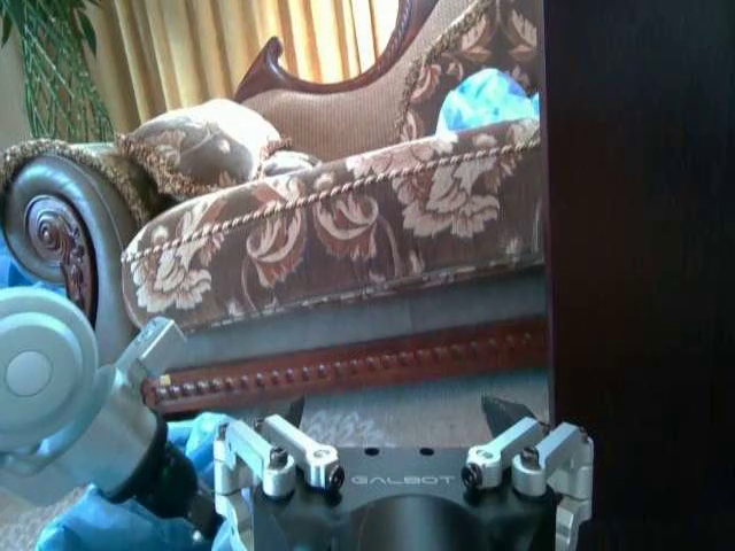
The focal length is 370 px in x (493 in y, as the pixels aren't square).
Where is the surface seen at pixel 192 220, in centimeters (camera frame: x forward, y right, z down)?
(81.1, -39.3, -10.2)

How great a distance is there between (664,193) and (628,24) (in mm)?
143

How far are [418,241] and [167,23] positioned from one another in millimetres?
2363

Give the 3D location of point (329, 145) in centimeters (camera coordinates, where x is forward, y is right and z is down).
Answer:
(157.2, -18.2, -43.7)

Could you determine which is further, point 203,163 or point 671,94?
point 203,163

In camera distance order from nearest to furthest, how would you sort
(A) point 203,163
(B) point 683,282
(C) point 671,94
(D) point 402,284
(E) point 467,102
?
(C) point 671,94 → (B) point 683,282 → (D) point 402,284 → (A) point 203,163 → (E) point 467,102

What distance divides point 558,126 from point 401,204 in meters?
0.350

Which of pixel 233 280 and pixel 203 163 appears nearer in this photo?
pixel 233 280

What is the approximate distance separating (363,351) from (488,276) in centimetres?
31.5

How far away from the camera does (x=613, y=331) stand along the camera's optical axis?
1.500 ft

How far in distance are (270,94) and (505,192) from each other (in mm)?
1297

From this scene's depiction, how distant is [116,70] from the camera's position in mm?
2419

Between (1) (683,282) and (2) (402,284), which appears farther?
(2) (402,284)

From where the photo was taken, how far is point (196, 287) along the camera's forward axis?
801 mm

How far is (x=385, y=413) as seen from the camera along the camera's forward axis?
3.067ft

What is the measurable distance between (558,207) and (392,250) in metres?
0.352

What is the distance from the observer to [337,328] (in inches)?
34.58

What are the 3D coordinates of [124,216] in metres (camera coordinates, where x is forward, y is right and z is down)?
(0.900, -0.603, -0.122)

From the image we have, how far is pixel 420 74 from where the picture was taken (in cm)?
130.4

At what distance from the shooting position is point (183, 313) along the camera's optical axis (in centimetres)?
81.2

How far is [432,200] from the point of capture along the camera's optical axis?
72.5 centimetres

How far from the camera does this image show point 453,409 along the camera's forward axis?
2.938 feet

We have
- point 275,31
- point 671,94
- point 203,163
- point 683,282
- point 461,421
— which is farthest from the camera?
point 275,31
